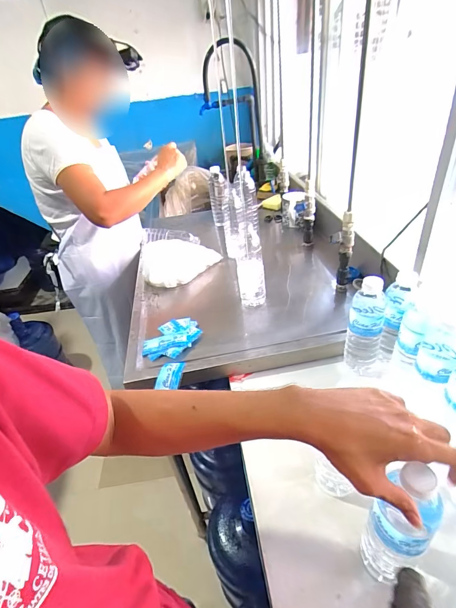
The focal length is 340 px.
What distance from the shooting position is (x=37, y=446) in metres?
0.27

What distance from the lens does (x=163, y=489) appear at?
133.4cm

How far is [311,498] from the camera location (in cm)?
49.9

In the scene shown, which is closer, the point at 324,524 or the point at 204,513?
the point at 324,524

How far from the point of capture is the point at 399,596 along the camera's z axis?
0.29m

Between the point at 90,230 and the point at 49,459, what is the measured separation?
880 mm

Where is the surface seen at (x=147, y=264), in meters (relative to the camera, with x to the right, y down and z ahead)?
(-0.226, -0.110, 0.949)

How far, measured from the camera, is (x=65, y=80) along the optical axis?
95.9 cm

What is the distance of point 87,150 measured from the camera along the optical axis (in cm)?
109.9

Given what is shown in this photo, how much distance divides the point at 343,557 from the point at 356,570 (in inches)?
0.76

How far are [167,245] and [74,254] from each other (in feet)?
1.06

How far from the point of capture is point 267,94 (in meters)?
2.09

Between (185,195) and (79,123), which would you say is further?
(185,195)

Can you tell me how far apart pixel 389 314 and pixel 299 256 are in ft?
1.99

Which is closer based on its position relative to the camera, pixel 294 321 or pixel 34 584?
pixel 34 584

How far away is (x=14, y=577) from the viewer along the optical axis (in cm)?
17.8

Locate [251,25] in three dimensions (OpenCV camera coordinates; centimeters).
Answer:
(10.1, -121.4, 147.2)

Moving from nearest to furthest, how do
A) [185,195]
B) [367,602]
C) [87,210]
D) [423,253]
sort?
[367,602] → [423,253] → [87,210] → [185,195]

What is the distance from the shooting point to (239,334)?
75.5 cm

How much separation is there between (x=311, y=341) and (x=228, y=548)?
1.920ft

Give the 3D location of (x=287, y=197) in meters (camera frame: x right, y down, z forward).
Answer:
(0.197, -0.353, 1.117)

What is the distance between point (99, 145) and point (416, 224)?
94.6cm

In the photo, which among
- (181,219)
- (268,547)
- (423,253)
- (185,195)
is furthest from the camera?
(185,195)
